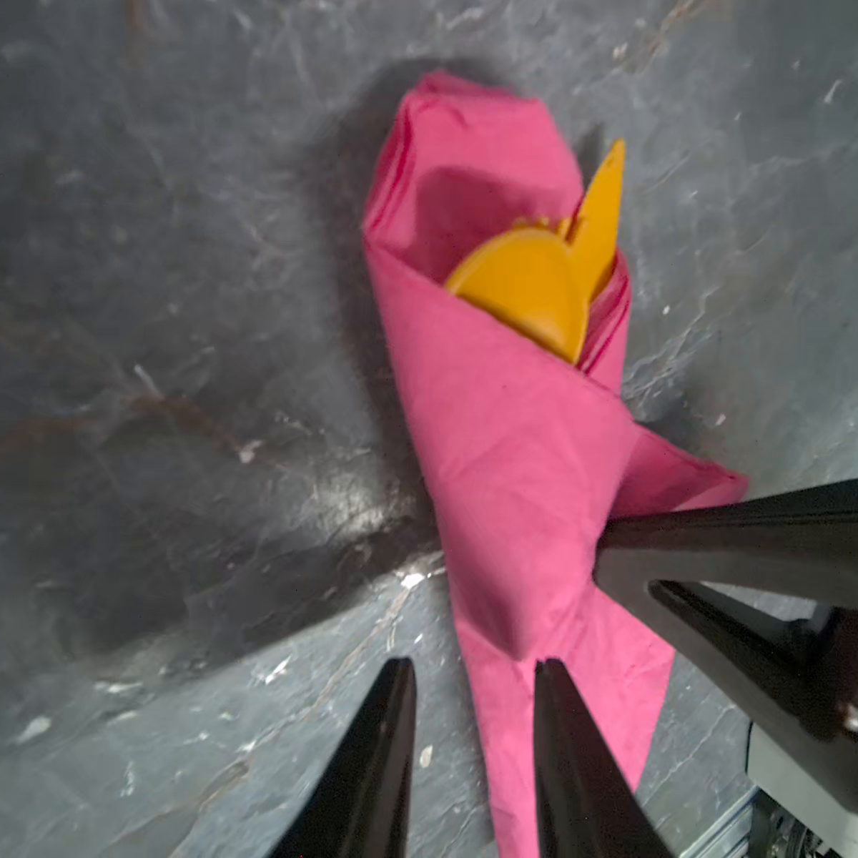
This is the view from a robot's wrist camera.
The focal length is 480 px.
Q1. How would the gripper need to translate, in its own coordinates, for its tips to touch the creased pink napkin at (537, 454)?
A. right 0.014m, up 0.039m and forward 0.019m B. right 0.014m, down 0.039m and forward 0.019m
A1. A. right 0.014m, up 0.039m and forward 0.019m

